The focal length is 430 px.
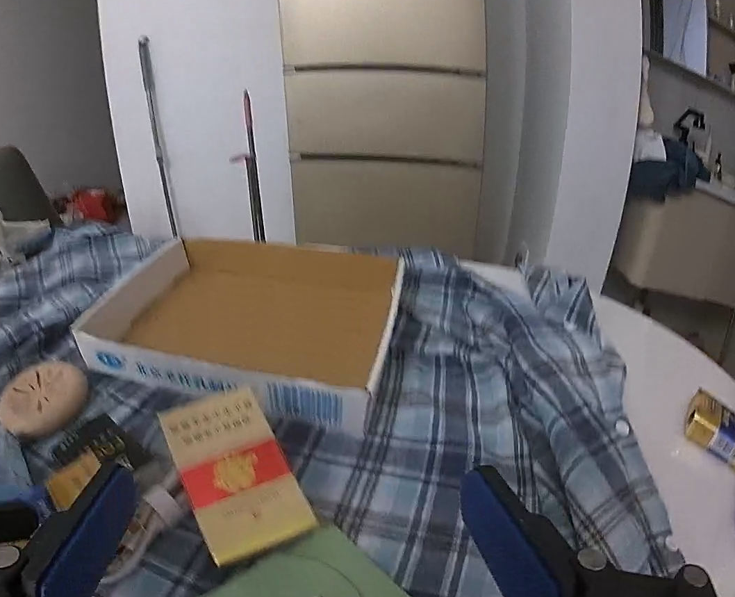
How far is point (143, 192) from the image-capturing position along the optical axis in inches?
68.21

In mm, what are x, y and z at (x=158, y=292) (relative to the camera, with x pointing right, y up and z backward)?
(-211, 10, -399)

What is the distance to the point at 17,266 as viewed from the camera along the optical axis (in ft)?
1.389

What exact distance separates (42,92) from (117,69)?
1.567 m

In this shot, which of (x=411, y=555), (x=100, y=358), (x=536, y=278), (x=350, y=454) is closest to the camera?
(x=411, y=555)

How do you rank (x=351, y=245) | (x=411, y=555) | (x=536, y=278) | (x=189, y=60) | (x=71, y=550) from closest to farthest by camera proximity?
(x=71, y=550), (x=411, y=555), (x=536, y=278), (x=351, y=245), (x=189, y=60)

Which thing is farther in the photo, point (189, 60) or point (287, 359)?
point (189, 60)

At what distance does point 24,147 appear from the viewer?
214.4 centimetres

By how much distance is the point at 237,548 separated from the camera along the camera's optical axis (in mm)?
171

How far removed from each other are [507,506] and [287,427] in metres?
0.208

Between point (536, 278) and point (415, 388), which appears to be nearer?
point (415, 388)

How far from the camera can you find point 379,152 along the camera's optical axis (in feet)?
3.629

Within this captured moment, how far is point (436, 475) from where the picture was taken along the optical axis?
0.245m

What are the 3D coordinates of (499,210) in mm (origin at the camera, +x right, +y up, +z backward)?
(547, 367, -1683)

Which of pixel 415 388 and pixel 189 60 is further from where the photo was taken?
pixel 189 60

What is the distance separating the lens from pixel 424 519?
21.7 cm

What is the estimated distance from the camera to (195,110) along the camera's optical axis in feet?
5.058

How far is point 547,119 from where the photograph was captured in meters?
1.235

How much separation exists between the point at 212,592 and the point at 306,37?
45.25 inches

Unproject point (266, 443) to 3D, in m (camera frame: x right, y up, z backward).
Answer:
(-0.052, -0.077, -0.212)

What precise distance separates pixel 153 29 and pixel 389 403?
71.52 inches

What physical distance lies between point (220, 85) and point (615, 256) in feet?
5.284

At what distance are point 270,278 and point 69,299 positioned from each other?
0.224 meters
